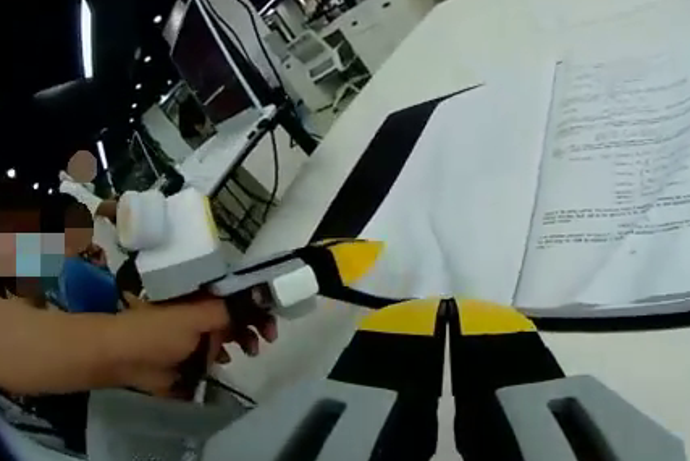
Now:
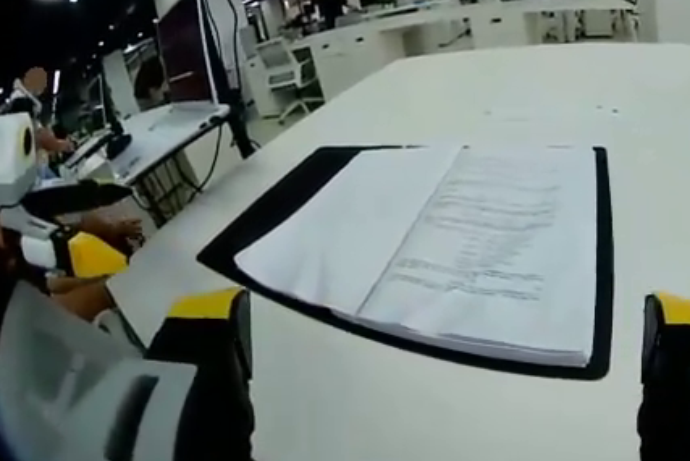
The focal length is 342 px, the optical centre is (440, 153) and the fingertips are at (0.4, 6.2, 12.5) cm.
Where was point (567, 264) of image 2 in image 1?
out of view
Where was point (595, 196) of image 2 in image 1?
out of view
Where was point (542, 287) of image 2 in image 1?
out of view
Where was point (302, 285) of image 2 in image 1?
[426, 282]
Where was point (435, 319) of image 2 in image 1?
[621, 282]
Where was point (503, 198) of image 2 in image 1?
[633, 106]
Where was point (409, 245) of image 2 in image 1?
[547, 193]
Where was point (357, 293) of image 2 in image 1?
[505, 276]
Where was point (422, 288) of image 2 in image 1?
[587, 245]
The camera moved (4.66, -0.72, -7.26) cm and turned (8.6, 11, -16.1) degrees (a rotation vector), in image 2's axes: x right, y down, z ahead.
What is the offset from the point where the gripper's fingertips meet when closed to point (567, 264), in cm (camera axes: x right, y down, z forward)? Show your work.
In image 1: out of view, so can't triangulate
Estimated depth ~ 25.7 cm
Right of the camera ~ 10.4 cm
Down from the camera ~ 9.1 cm
From the fingertips = (right, down, depth) - fingertips = (10.4, 9.1, 25.7) - (0.4, 6.2, 12.5) = (10.0, 2.9, 13.2) cm
Would closing now pinch that exact spot? no
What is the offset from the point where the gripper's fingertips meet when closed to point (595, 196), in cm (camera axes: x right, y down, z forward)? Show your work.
In image 1: out of view, so can't triangulate
Estimated depth ~ 32.9 cm
Right of the camera ~ 16.2 cm
Down from the camera ~ 4.5 cm
From the fingertips = (right, down, depth) - fingertips = (16.2, 4.5, 32.9) - (0.4, 6.2, 12.5) = (15.8, -1.7, 20.4) cm
Would closing now pinch that exact spot? no
